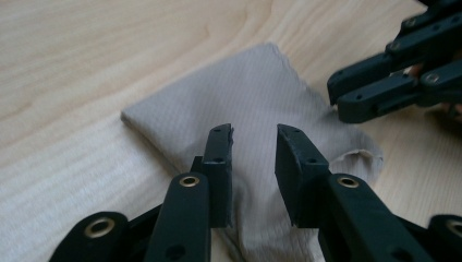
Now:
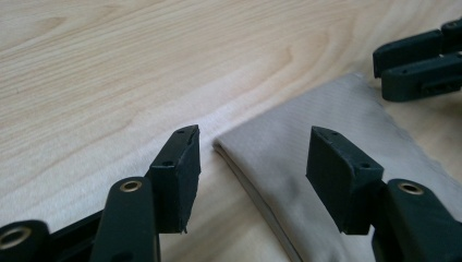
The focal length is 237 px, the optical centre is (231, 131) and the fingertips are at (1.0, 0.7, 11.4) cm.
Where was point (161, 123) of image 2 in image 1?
[67, 103]
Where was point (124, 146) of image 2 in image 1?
[22, 128]
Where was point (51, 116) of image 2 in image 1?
out of view
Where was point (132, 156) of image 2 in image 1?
[28, 140]
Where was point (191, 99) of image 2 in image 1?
[101, 78]
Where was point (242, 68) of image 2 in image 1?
[157, 46]
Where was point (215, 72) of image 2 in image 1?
[127, 52]
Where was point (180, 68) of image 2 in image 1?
[89, 49]
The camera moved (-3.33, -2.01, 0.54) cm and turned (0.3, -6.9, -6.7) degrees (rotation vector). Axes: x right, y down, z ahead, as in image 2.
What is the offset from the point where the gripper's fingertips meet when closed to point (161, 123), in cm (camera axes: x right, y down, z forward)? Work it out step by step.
Match in image 1: (67, 103)
Lens distortion: small
With the camera's turn undone = (67, 103) rotated by (-0.3, 6.9, 6.7) degrees = (110, 90)
Shift in x = 110 - 161 = -51 px
Pixels from centre = 110 - 231 = -121 px
Depth = (focal length * move right - pixels from centre * move ahead) / shift = (237 * (-3.33) - (-121) * 0.54) / (-51) = (-789.21 - (-65.34)) / (-51) = -723.87 / (-51) = 14.2 cm
Right of the camera = (x - centre x) * depth / focal length = (161 - 231) * 14.2 / 237 = -4.2 cm
Down from the camera = (y - centre y) * depth / focal length = (123 - 131) * 14.2 / 237 = -0.5 cm
Offset = (right, down, depth) - fingertips = (-4.2, -0.5, 14.2) - (1.0, 0.7, 11.4) = (-5.2, -1.2, 2.8) cm
Would closing now pinch that exact spot? no
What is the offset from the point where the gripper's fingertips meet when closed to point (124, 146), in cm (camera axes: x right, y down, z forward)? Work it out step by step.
Match in image 1: (22, 128)
Lens distortion: small
With the camera's turn undone = (22, 128) rotated by (-0.3, 6.9, 6.7) degrees = (70, 109)
Shift in x = 70 - 124 = -54 px
Pixels from centre = 70 - 231 = -161 px
Depth = (focal length * move right - pixels from centre * move ahead) / shift = (237 * (-3.33) - (-161) * 0.54) / (-54) = (-789.21 - (-86.94)) / (-54) = -702.27 / (-54) = 13.0 cm
Right of the camera = (x - centre x) * depth / focal length = (124 - 231) * 13.0 / 237 = -5.9 cm
Down from the camera = (y - centre y) * depth / focal length = (146 - 131) * 13.0 / 237 = 0.8 cm
Offset = (right, down, depth) - fingertips = (-5.9, 0.8, 13.0) - (1.0, 0.7, 11.4) = (-6.9, 0.1, 1.6) cm
Would closing now pinch that exact spot? no
